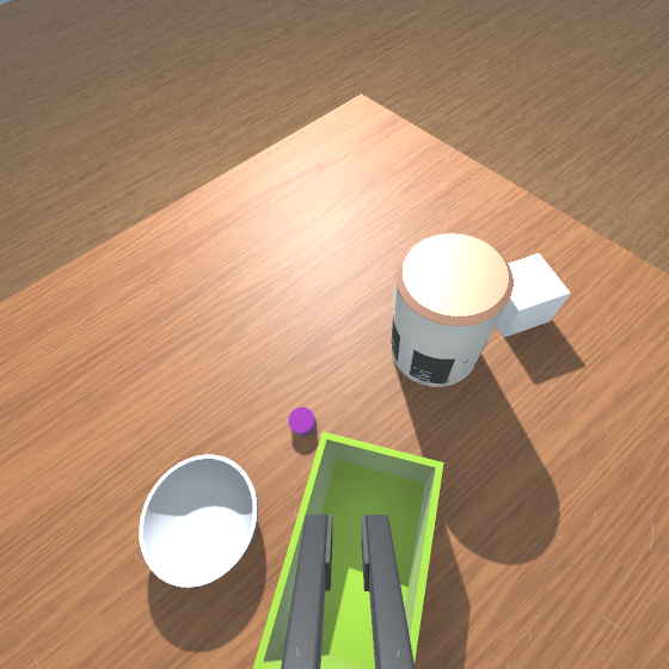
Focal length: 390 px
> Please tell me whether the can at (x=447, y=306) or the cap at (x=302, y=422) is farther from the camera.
cap
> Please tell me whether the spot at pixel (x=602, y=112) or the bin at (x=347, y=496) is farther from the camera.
spot at pixel (x=602, y=112)
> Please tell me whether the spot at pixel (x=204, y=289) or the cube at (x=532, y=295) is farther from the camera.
spot at pixel (x=204, y=289)
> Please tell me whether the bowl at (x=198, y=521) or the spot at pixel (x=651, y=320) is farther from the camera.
spot at pixel (x=651, y=320)
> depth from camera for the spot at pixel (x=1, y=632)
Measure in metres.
0.273
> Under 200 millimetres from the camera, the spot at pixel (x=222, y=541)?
no
